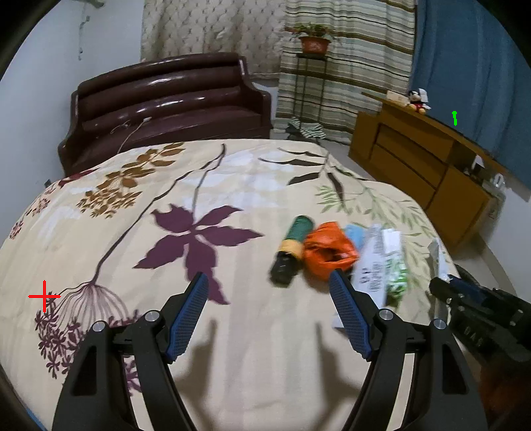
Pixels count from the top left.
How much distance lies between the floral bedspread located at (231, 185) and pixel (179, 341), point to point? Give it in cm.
22.5
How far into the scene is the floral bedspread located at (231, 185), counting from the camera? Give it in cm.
26.8
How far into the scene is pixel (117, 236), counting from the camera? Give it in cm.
18.7
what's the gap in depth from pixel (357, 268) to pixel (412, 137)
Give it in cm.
86.6
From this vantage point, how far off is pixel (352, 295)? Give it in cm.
8.7
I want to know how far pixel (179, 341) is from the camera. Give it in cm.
6.5
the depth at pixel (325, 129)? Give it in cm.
197.2
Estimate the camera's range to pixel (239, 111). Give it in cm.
166.9
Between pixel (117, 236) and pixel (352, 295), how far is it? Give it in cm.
23.7
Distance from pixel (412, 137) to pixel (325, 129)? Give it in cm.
110.4
